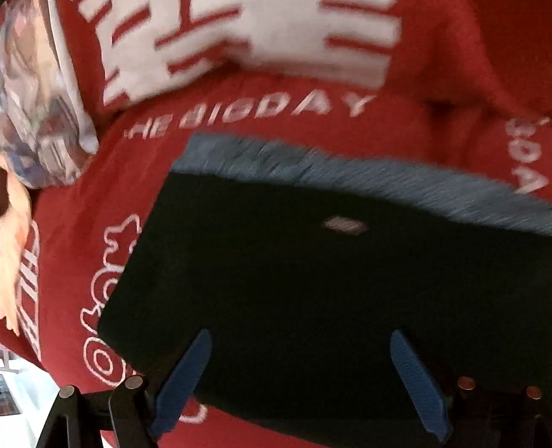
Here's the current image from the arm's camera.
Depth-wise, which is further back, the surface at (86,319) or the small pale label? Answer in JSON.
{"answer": "surface at (86,319)"}
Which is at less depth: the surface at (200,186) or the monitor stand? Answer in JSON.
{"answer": null}
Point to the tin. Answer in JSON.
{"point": null}
